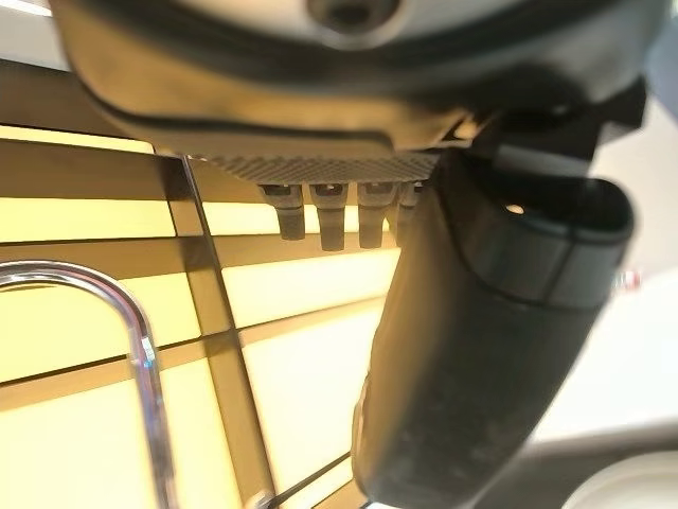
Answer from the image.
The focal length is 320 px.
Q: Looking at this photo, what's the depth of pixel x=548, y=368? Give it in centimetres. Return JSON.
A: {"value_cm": 6.2}
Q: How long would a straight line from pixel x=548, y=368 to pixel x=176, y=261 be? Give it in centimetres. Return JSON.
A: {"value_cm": 55.1}
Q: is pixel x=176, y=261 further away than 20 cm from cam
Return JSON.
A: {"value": true}
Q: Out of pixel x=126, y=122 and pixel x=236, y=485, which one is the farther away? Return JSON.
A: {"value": "pixel x=236, y=485"}
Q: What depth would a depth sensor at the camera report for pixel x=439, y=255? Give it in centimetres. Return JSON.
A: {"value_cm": 6.2}
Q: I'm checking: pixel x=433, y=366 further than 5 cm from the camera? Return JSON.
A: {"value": true}
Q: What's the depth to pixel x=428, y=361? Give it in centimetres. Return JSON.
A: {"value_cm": 7.0}
